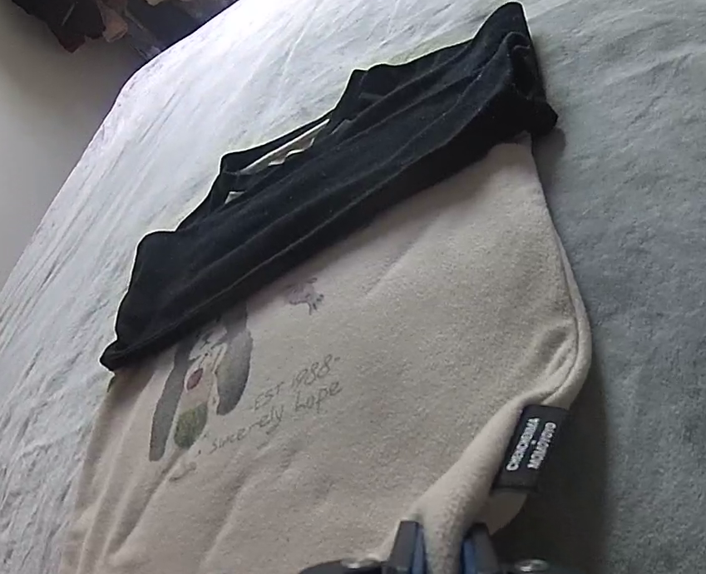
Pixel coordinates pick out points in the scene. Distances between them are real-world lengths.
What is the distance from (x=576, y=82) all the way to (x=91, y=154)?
59.80 inches

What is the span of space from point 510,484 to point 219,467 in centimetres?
21.1

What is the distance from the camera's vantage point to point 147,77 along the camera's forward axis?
1702 millimetres

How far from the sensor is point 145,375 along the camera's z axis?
0.447m

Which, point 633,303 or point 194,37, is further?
point 194,37

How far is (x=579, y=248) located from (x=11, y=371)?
87.5 centimetres

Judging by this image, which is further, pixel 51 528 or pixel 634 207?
pixel 51 528

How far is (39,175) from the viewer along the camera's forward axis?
219.4cm

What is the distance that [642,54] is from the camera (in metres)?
0.301

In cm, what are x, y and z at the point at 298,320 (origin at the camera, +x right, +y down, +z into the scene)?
(-3.0, 1.8, 34.5)

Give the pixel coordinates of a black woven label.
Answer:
[530,455]

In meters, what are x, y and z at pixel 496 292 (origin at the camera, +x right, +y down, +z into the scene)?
(0.059, 0.002, 0.252)

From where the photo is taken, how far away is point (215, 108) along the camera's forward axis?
2.767ft

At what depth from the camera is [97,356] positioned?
1.862 feet

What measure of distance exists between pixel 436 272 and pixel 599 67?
6.30 inches

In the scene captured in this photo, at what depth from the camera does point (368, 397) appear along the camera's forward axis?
0.268m

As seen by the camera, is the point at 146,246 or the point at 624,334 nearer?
the point at 624,334

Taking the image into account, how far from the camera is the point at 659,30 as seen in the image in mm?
303
